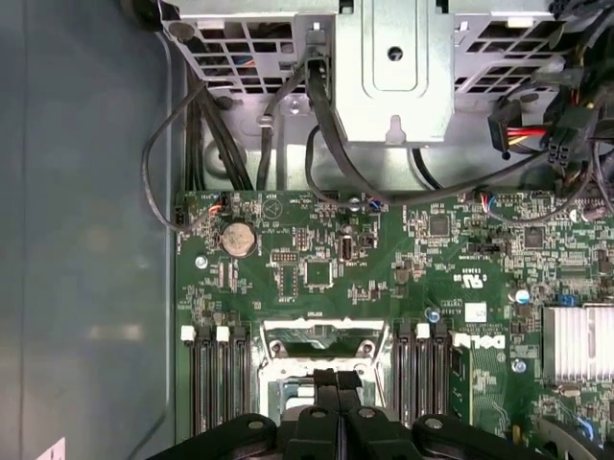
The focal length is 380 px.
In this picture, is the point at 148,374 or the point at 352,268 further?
the point at 352,268

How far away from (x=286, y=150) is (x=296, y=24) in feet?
0.31

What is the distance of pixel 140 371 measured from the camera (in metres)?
0.19

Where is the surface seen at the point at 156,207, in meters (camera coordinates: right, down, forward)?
(-0.079, -0.014, 0.200)

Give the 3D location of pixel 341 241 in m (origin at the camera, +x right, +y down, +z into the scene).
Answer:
(0.021, 0.004, 0.233)

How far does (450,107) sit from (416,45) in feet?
0.09

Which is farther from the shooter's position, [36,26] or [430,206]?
[430,206]

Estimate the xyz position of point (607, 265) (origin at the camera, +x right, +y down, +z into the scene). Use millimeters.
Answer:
(183, 19, 228)

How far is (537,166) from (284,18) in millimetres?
188

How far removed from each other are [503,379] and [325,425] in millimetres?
177

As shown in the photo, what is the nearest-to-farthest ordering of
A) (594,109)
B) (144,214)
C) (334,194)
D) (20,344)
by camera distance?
(20,344), (594,109), (144,214), (334,194)

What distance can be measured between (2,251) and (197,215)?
5.19 inches

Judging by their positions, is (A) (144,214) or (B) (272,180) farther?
(B) (272,180)

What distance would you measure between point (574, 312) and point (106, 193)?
0.26 metres

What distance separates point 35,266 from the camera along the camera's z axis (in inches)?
4.68

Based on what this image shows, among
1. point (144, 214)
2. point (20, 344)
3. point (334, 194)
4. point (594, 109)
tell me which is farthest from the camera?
point (334, 194)

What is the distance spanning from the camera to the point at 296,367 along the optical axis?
22.7 centimetres

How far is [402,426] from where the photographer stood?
4.01 inches

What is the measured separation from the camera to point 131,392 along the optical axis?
18.4 cm

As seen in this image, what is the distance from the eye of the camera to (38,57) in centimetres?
12.3

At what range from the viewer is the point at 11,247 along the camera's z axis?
0.11 meters

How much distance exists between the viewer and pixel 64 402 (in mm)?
134

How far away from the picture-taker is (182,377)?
23.3 cm
